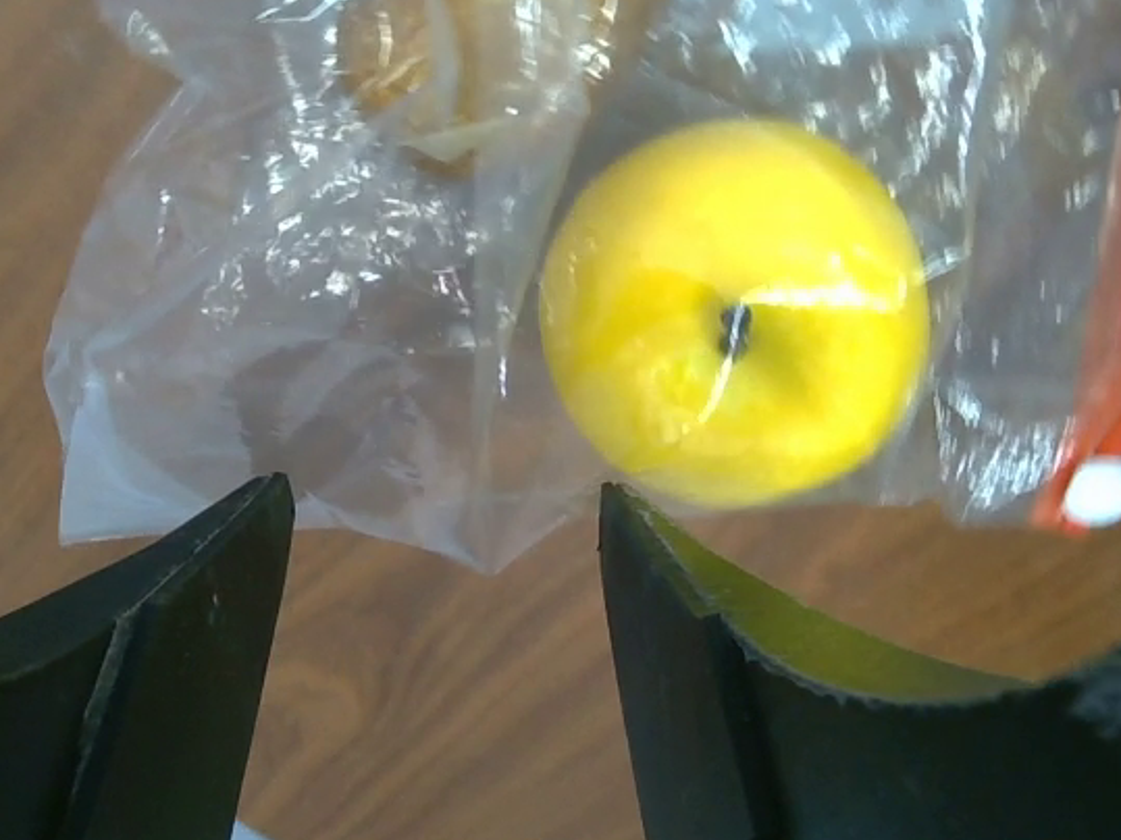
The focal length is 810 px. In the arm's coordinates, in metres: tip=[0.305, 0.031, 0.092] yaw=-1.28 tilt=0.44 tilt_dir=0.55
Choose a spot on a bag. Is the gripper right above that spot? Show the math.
Bag: at (416, 48)
Going straight down, the gripper lands at: (485, 348)
Offset right in the picture: about -0.017 m
Offset up in the picture: about 0.073 m
Picture right, in the arm's axes = (cos(yaw), sin(yaw)) = (cos(-1.28), sin(-1.28)) = (0.287, -0.958)
Picture up, in the arm's axes = (-sin(yaw), cos(yaw)) = (0.958, 0.287)
Move = offset right * picture right + offset up * picture up = -0.017 * (0.287, -0.958) + 0.073 * (0.958, 0.287) = (0.065, 0.037) m
Goal = tip + move = (0.305, 0.031) + (0.065, 0.037) = (0.370, 0.068) m
Length of the move = sqrt(0.065^2 + 0.037^2) = 0.075 m
Lined up (within 0.02 m)? 0.075 >= 0.02, so no
